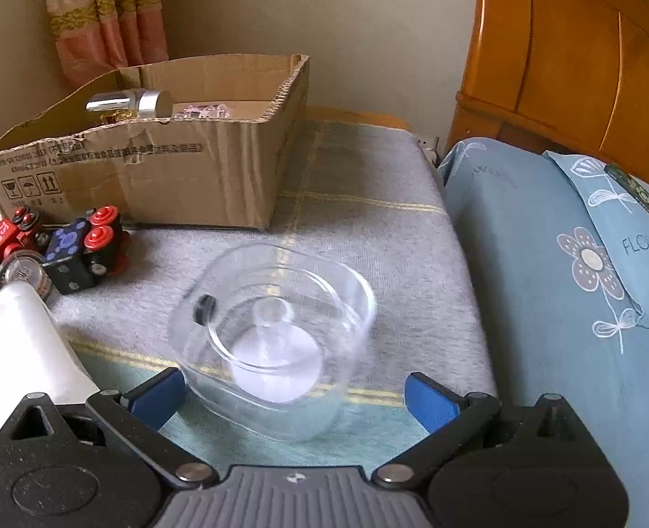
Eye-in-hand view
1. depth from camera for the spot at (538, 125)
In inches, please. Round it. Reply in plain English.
About 23 inches.
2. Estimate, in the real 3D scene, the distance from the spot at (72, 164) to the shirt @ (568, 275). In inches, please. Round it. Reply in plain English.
I don't see any shirt in this image.
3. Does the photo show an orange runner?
No.
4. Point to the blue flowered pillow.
(583, 264)
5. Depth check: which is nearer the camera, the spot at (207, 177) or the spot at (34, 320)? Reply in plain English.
The spot at (34, 320).
